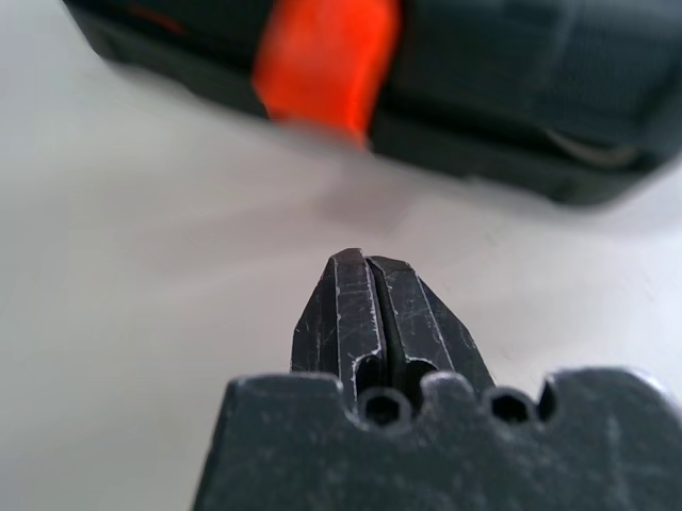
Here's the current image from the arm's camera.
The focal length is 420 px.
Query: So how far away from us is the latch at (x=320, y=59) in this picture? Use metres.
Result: 0.109 metres
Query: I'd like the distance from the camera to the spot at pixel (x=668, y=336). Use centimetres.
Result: 14.2 centimetres
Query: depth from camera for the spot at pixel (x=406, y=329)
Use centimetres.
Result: 6.7 centimetres
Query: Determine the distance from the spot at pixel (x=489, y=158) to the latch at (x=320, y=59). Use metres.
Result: 0.064 metres
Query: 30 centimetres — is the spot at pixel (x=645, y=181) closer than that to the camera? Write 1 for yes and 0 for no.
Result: 1
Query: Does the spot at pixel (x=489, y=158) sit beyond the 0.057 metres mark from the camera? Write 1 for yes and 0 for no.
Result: 1
